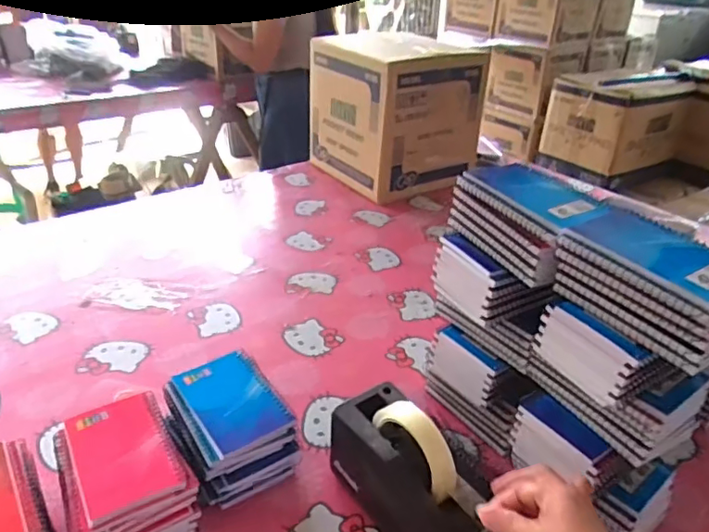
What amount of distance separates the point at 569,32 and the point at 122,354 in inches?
85.99

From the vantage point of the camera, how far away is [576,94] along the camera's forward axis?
2119mm

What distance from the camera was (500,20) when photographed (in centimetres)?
235.3

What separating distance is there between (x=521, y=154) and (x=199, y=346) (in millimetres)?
2061

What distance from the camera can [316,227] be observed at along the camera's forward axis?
1101mm

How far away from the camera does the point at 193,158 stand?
2.54 meters

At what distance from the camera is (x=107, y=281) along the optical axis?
2.949ft

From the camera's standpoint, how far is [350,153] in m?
1.24

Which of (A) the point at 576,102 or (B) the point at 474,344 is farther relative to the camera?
(A) the point at 576,102

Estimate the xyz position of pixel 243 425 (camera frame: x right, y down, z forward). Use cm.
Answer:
(-11.2, 16.1, 56.5)

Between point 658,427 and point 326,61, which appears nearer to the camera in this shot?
point 658,427

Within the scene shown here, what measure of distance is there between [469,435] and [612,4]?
7.598ft

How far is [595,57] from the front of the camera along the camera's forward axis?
2.40 meters

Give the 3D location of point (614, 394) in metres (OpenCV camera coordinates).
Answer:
(0.214, 0.105, 0.459)

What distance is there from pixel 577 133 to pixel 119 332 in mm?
1894

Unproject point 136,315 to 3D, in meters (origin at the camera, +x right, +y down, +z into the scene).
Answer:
(-0.322, 0.073, 0.829)

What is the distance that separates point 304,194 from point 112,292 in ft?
1.62

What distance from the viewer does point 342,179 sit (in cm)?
129.1

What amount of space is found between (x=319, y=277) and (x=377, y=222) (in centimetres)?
24.8

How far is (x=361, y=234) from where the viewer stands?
107.6 centimetres

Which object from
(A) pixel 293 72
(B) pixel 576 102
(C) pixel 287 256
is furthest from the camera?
(B) pixel 576 102

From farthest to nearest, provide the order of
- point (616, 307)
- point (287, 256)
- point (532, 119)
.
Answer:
point (532, 119) → point (287, 256) → point (616, 307)
